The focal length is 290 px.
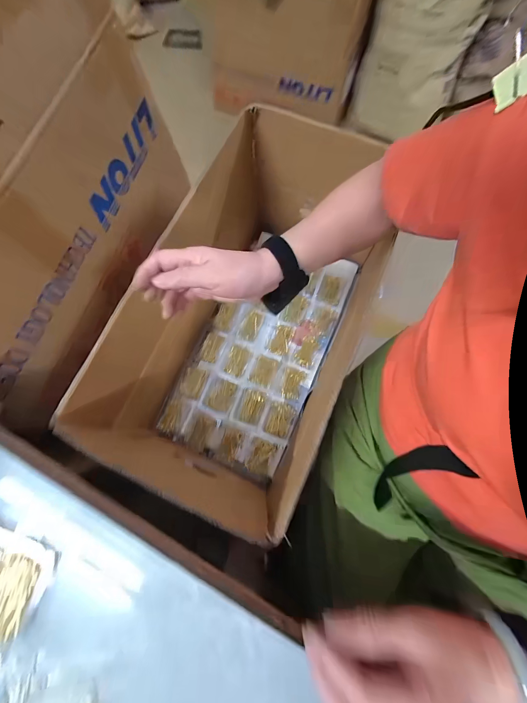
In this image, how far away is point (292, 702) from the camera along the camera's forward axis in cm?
25.2

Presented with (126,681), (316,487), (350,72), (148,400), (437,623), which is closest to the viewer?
(437,623)

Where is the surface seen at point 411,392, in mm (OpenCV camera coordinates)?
(196, 54, 388)

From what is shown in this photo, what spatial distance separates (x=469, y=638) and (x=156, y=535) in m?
0.269

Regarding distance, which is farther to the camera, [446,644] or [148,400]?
[148,400]

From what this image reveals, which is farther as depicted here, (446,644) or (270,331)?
(270,331)

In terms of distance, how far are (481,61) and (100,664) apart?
6.309 feet

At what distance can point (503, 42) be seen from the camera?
1097 millimetres

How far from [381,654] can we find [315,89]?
1660 millimetres

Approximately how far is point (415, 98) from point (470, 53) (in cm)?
20.4

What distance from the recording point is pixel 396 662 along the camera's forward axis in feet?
0.629

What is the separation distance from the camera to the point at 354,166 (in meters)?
0.544

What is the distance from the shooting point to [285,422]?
0.648 meters

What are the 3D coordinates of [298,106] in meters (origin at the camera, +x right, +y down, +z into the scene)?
(0.155, -1.074, 1.283)

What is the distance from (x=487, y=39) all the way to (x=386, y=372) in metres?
1.492

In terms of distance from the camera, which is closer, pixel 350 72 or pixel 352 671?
pixel 352 671

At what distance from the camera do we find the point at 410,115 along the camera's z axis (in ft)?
4.092

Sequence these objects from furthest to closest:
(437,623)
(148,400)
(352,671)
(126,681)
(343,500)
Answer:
1. (148,400)
2. (343,500)
3. (126,681)
4. (437,623)
5. (352,671)

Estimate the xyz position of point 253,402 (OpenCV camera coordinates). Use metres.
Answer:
(-0.022, 0.116, 0.662)

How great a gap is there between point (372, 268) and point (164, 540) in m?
0.521

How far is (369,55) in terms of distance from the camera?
3.497 feet

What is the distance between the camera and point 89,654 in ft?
0.837

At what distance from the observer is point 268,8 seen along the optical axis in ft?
3.324
